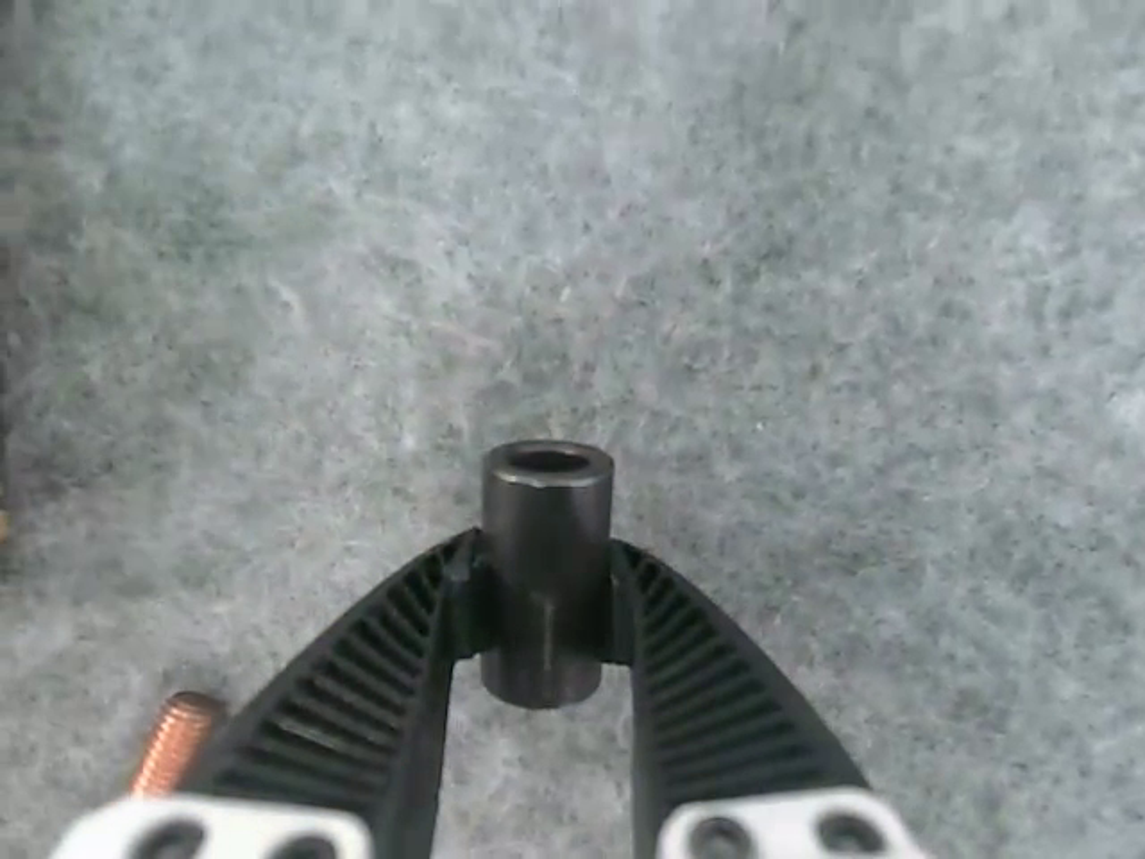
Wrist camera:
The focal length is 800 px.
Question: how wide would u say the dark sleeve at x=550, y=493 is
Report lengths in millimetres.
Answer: Around 17 millimetres across.

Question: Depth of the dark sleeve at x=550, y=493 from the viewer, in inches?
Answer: About 4 inches.

